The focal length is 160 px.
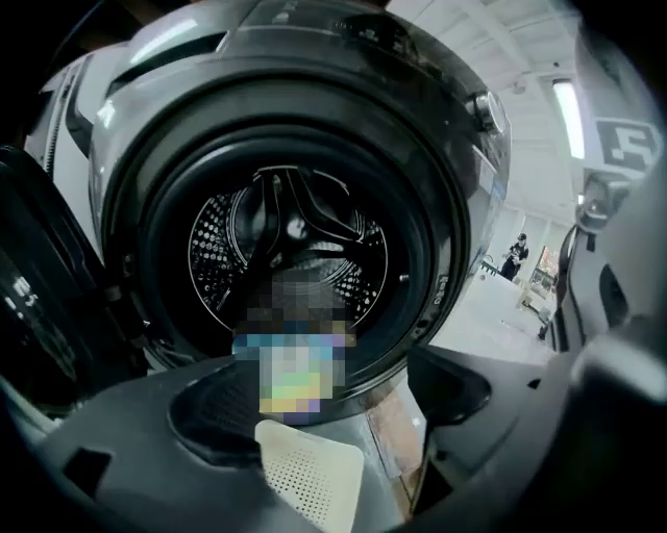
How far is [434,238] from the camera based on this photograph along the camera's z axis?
163mm

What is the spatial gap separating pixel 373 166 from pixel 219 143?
0.418 ft

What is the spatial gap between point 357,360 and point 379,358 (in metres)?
0.041

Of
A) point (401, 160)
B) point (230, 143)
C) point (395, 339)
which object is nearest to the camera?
point (230, 143)

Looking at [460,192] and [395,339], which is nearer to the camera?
[460,192]

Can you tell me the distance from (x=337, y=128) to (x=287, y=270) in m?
0.561

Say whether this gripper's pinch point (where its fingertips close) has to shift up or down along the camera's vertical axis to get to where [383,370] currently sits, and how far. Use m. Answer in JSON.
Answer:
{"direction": "down", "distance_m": 0.159}

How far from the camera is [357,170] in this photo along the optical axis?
11.9 centimetres

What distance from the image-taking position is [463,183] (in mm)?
135

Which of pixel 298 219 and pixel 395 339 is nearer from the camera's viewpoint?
pixel 395 339

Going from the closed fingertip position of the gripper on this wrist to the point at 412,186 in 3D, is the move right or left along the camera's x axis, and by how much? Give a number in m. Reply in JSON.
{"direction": "right", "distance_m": 0.065}

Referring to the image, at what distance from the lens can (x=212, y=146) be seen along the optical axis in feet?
0.281

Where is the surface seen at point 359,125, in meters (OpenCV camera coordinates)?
(0.019, -0.113, 0.099)

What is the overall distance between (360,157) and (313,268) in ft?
1.759

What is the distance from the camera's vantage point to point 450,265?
187 millimetres

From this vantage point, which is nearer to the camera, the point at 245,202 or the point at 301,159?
the point at 301,159

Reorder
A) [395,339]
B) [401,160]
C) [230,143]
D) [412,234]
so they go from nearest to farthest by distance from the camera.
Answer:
[230,143], [401,160], [412,234], [395,339]

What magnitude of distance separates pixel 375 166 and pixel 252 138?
102 millimetres

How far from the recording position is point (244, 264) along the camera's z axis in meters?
0.563

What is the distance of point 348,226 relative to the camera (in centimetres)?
56.5

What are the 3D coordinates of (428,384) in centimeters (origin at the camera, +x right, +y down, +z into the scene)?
(4.9, 6.2, 6.4)

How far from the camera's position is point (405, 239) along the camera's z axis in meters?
0.164

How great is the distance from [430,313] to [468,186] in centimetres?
19.0

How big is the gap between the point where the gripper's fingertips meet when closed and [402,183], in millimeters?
144

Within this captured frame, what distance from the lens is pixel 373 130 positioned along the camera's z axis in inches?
4.02

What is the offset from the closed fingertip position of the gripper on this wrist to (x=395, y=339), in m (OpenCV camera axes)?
(0.095, 0.071, 0.136)

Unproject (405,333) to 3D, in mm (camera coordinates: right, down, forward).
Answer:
(119, 111, 241)
